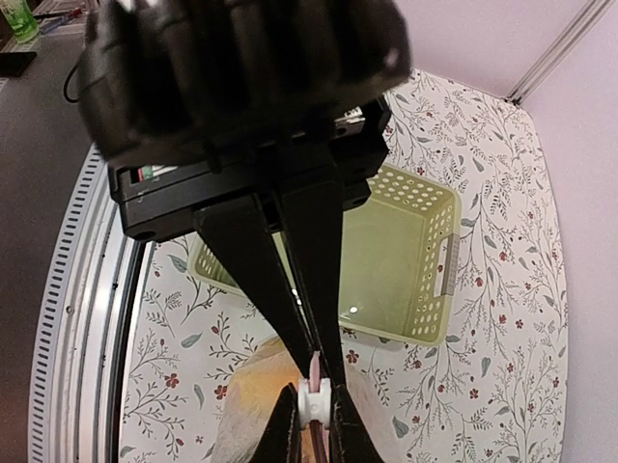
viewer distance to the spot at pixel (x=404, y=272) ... 443 millimetres
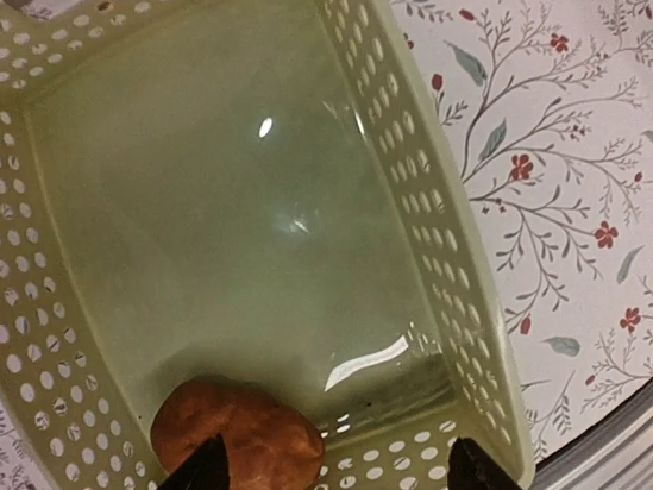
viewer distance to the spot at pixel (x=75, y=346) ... 192 millimetres
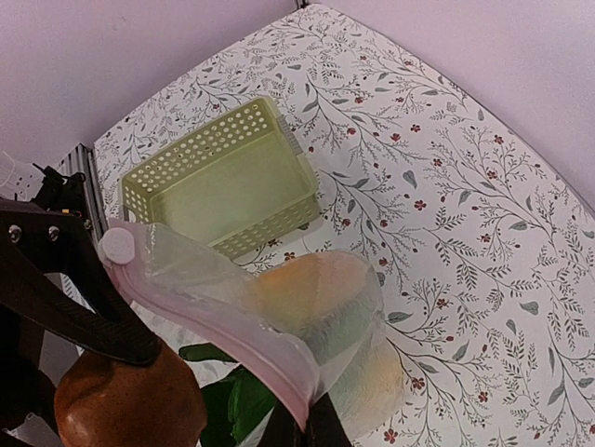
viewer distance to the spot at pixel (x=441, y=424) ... 309 millimetres
